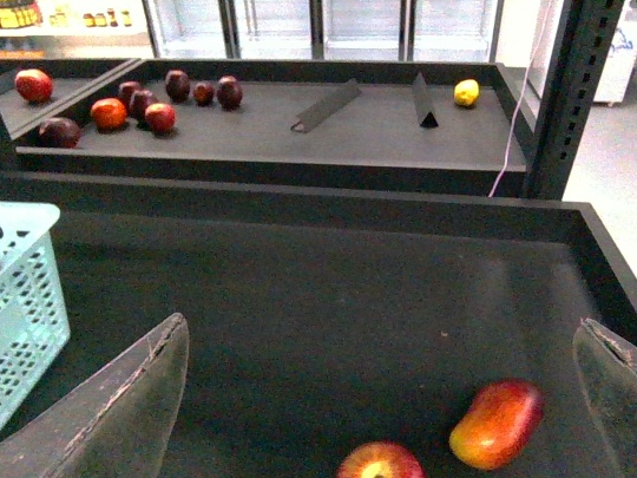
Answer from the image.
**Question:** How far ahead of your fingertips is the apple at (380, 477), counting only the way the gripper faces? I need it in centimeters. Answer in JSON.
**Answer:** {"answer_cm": 16.7}

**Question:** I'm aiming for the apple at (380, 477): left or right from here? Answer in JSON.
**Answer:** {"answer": "right"}

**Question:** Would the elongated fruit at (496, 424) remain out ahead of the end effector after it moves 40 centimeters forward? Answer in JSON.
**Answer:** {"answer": false}

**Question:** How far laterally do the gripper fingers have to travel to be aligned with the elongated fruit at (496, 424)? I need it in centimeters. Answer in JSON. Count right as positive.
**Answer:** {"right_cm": 14.1}

